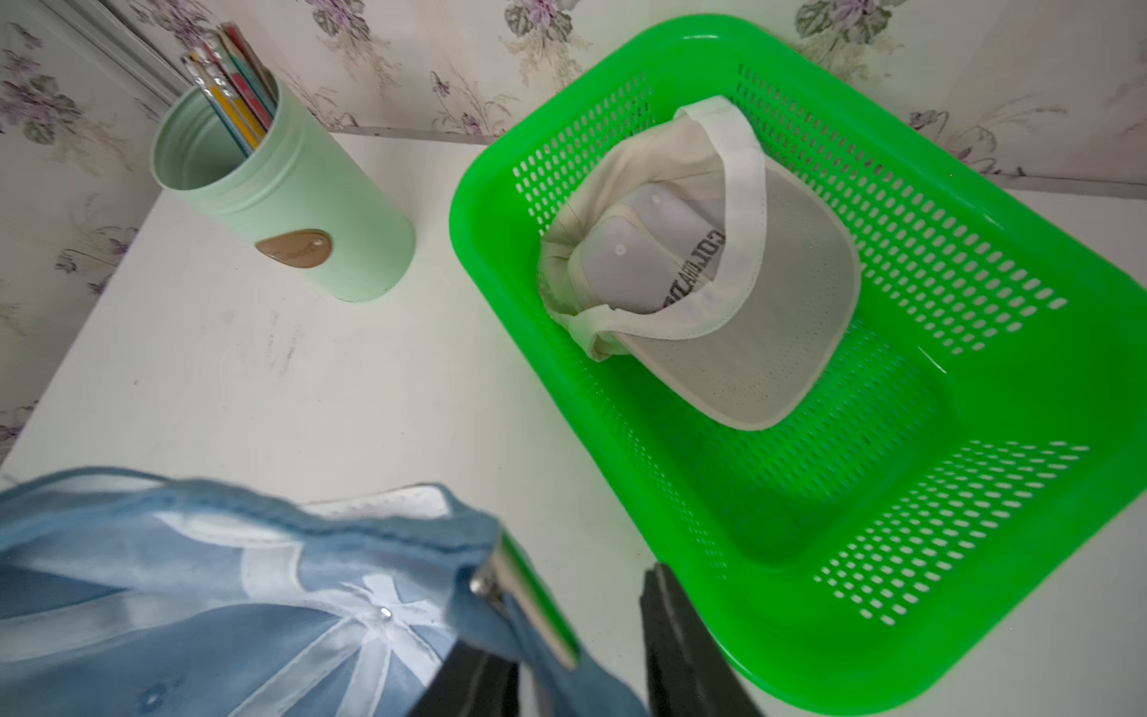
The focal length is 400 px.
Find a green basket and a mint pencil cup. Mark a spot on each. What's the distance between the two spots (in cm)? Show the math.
Green basket: pixel (854, 533), depth: about 25.6 cm
Mint pencil cup: pixel (296, 198), depth: about 29.0 cm
Gap across the image: about 43.5 cm
Depth gap = 29.0 - 25.6 = 3.4 cm
Straight-line distance = sqrt(gap across the image^2 + depth gap^2) = sqrt(43.5^2 + 3.4^2) = 43.6 cm
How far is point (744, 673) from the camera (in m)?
0.18
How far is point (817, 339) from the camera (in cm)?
29.7
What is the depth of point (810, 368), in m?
0.29
